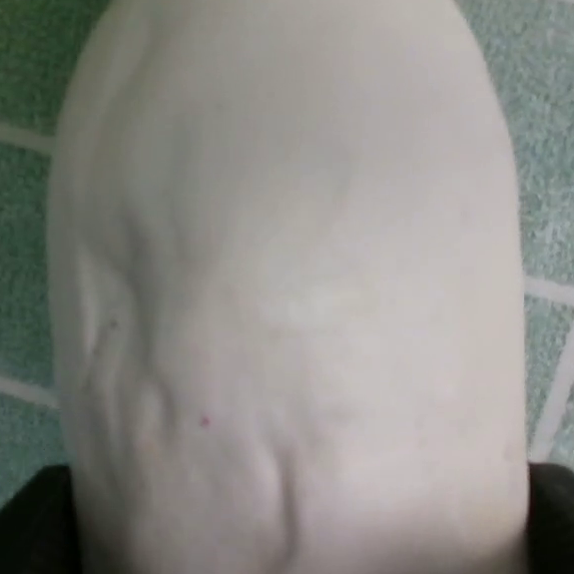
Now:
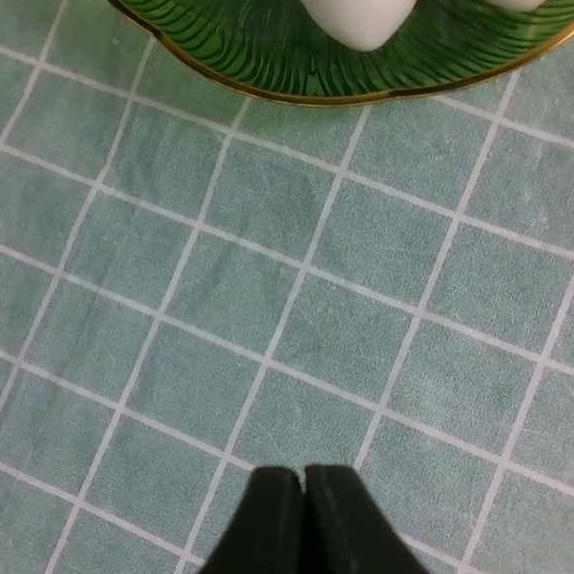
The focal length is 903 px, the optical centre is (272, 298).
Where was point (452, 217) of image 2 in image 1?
out of view
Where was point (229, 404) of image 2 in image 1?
out of view
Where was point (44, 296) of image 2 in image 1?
out of view
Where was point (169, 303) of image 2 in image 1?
out of view
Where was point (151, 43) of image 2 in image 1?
out of view
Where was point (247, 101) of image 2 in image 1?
out of view
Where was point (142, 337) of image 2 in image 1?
out of view
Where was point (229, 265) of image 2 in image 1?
out of view
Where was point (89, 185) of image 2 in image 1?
out of view
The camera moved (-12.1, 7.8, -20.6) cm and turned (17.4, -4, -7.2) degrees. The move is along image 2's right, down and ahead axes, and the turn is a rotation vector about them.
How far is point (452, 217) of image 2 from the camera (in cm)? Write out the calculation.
Same point in image 1: out of view, so can't triangulate
Depth by eye ≈ 34.6 cm
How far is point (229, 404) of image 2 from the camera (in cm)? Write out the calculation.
Same point in image 1: out of view, so can't triangulate
Depth by eye ≈ 35.2 cm
